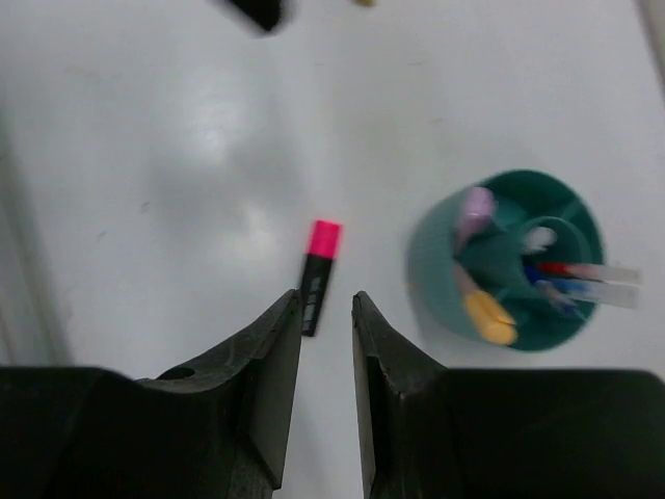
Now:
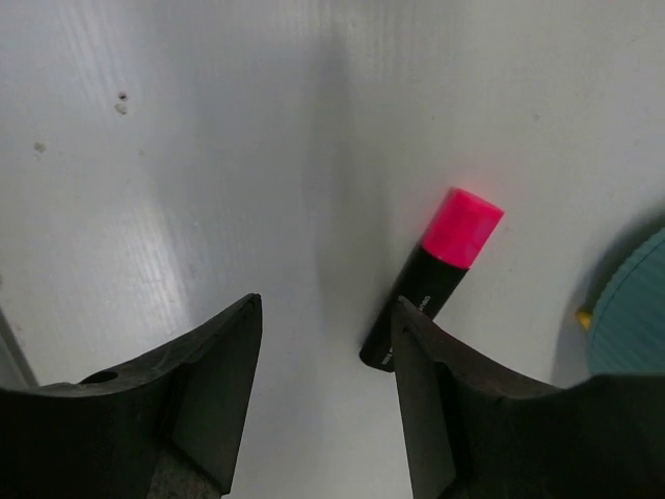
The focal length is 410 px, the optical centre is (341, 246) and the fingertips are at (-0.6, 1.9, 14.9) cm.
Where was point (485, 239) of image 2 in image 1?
[337, 240]
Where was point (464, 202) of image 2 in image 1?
[321, 224]
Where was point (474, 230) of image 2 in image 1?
[330, 237]
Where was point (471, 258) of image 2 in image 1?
[333, 251]
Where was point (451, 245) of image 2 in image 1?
[321, 247]
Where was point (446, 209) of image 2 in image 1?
[313, 230]
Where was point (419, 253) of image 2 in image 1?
[307, 255]
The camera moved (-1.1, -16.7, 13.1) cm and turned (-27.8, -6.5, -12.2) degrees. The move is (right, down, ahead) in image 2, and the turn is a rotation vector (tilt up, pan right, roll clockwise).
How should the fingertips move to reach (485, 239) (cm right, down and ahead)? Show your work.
Match in image 1: (337, 240)
Lens distortion: small
Without the rotation = (337, 240) rotated by (27.8, 6.5, 12.2) degrees = (412, 28)
Parallax in y = 28 − 239 = -211 px
Pixels from centre = 28 − 246 = -218 px
Depth = (focal length × move down − pixels from centre × move ahead) / parallax = (410 × (-16.7) − (-218) × 13.1) / (-211) = (-6847 − (-2855.8)) / (-211) = -3991.2 / (-211) = 18.9 cm
Right of the camera = (x − centre x) × depth / focal length = (485 − 341) × 18.9 / 410 = 6.6 cm
Down from the camera = (y − centre y) × depth / focal length = (239 − 246) × 18.9 / 410 = -0.3 cm
Offset = (right, down, depth) − fingertips = (6.6, -0.3, 18.9) − (-0.6, 1.9, 14.9) = (7.2, -2.2, 4.0) cm
Is that point where the fingertips would close? no
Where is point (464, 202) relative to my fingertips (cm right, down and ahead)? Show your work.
Match in image 1: (321, 224)
Lens distortion: small
Without the rotation = (321, 224) rotated by (27.8, 6.5, 12.2) degrees = (399, 3)
Parallax in y = 3 − 202 = -199 px
Pixels from centre = 3 − 246 = -243 px
Depth = (focal length × move down − pixels from centre × move ahead) / parallax = (410 × (-16.7) − (-243) × 13.1) / (-199) = (-6847 − (-3183.3)) / (-199) = -3663.7 / (-199) = 18.4 cm
Right of the camera = (x − centre x) × depth / focal length = (464 − 341) × 18.4 / 410 = 5.5 cm
Down from the camera = (y − centre y) × depth / focal length = (202 − 246) × 18.4 / 410 = -2.0 cm
Offset = (right, down, depth) − fingertips = (5.5, -2.0, 18.4) − (-0.6, 1.9, 14.9) = (6.1, -3.9, 3.5) cm
Is that point where the fingertips would close? no
